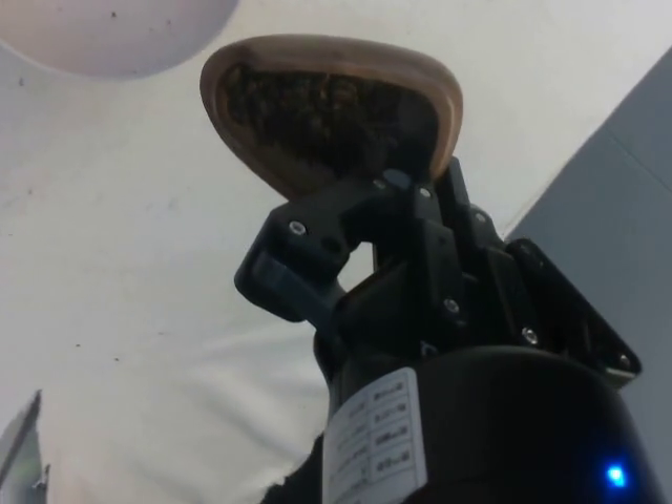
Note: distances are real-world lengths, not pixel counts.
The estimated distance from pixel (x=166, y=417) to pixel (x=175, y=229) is 29.0 centimetres.
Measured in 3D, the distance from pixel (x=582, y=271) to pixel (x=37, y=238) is 105.3 centimetres.
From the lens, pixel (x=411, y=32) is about 42.9 centimetres away.
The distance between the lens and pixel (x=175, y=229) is 46.8 centimetres.
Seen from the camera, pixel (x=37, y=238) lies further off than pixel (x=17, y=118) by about 6.9 centimetres.
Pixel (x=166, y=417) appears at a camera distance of 68.0 centimetres.
